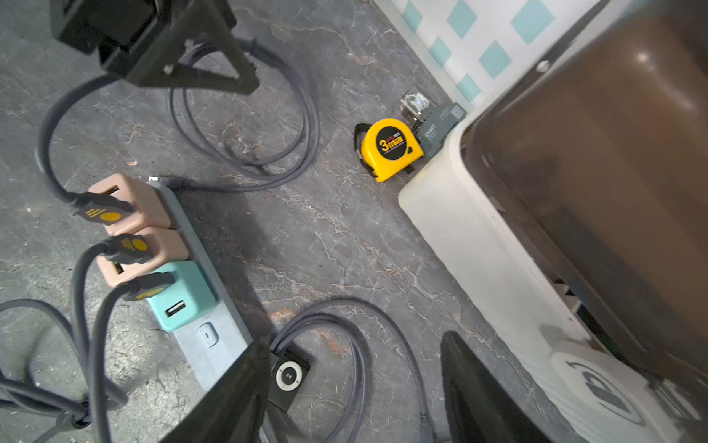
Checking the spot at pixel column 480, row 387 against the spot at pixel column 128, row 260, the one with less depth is the spot at pixel column 480, row 387.
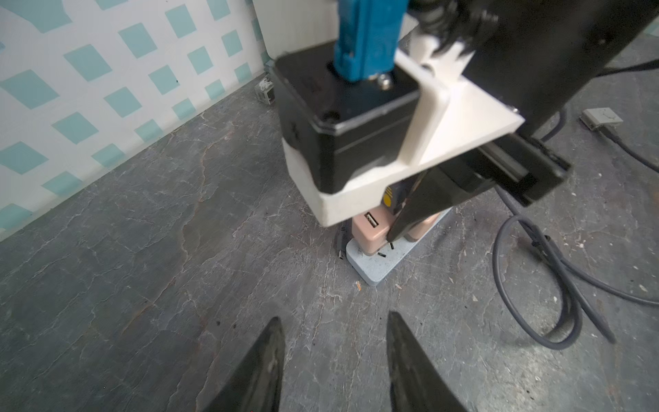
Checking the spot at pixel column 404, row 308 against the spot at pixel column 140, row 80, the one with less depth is the spot at pixel column 404, row 308.
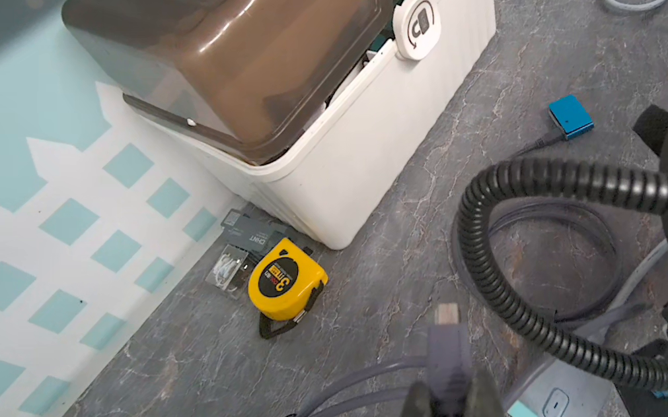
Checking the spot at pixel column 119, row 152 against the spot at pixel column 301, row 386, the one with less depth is the spot at pixel column 301, row 386.
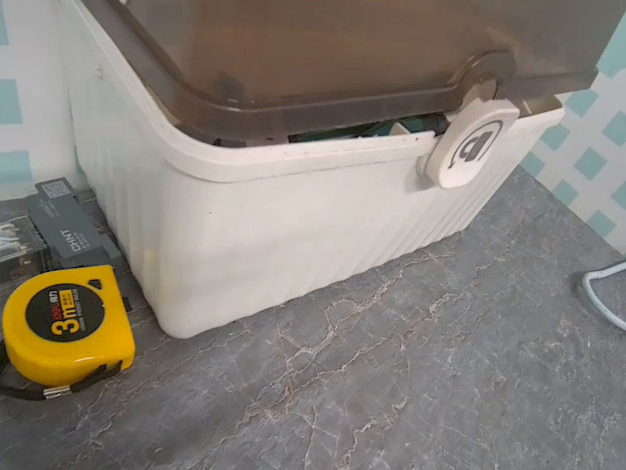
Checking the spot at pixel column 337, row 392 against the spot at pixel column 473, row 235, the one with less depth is the spot at pixel column 337, row 392.
